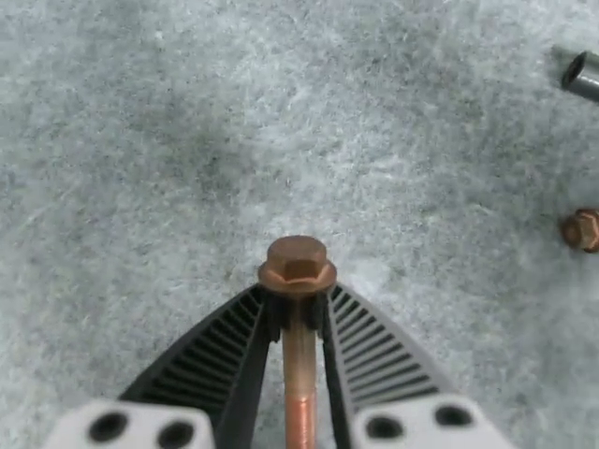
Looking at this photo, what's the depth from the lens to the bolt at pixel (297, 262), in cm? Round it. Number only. 12
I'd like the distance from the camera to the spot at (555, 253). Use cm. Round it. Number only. 20
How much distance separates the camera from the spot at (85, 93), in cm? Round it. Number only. 22
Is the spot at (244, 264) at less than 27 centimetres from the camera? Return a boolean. True
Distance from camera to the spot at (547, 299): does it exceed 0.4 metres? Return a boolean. False
